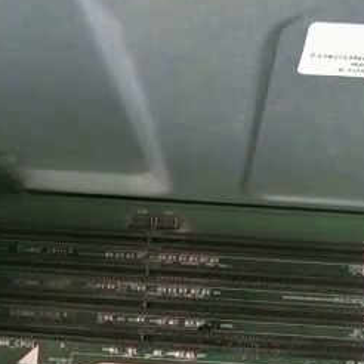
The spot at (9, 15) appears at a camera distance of 9 centimeters.
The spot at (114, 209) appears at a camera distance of 19 centimeters.
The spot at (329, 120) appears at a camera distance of 11 centimeters.
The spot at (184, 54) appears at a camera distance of 9 centimeters.
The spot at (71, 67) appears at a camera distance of 10 centimeters.
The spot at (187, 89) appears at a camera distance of 10 centimeters.
